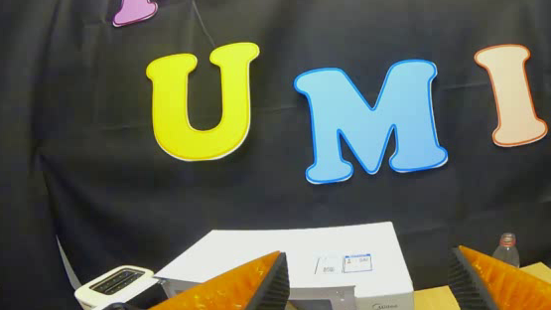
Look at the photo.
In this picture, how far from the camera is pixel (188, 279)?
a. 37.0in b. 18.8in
b
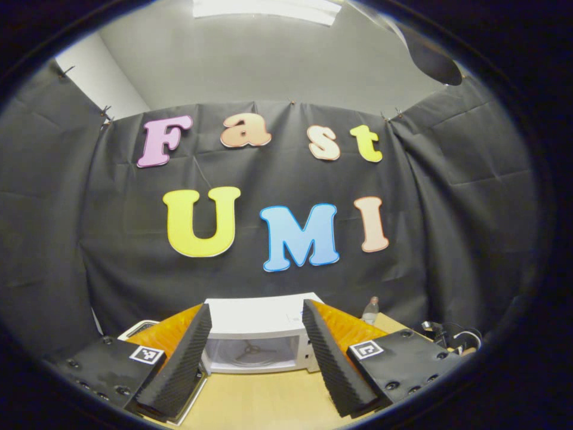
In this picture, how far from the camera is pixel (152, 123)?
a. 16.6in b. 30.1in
b
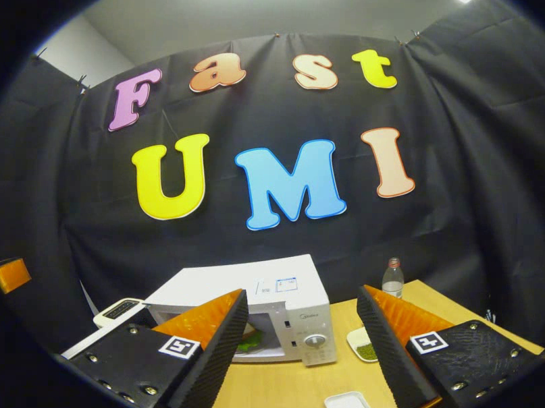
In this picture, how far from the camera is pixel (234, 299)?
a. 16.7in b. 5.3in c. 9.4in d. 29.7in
b
